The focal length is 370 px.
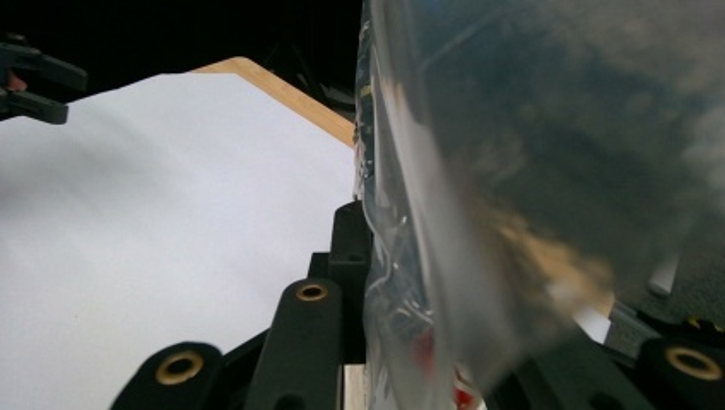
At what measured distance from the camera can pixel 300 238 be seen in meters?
0.46

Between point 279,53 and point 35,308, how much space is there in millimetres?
1496

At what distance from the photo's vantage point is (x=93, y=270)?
1.271 ft

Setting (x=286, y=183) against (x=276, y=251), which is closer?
(x=276, y=251)

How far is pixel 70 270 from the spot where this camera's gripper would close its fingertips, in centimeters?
41.9

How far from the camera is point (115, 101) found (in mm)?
589

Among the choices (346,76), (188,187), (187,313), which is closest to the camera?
(187,313)

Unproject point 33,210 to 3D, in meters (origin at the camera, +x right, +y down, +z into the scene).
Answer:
(-0.381, 0.007, 0.428)

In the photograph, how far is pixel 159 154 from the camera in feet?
1.70

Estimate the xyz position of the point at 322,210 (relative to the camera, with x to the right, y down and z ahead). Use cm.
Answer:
(-5.2, 0.8, 49.4)

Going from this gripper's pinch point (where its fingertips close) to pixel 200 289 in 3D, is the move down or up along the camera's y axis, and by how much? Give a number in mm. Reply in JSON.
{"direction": "down", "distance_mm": 83}

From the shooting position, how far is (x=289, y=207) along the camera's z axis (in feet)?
1.61

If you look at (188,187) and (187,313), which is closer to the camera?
(187,313)

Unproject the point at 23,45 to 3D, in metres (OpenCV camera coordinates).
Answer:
(-0.354, -0.168, 0.388)

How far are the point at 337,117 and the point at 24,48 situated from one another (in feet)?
1.39

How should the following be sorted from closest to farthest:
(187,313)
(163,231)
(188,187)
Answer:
(187,313), (163,231), (188,187)

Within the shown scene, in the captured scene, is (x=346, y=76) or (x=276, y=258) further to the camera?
(x=346, y=76)

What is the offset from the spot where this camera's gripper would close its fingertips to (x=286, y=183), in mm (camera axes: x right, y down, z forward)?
(-114, -36, 407)

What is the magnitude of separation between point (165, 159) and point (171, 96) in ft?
0.54

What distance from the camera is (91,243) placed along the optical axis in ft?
1.34

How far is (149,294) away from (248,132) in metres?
0.29

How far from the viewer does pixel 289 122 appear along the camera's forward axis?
61.7 centimetres

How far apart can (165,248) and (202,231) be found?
0.04 m

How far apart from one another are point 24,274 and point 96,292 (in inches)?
3.08

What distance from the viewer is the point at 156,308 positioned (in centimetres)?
37.2

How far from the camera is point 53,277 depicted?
0.38m
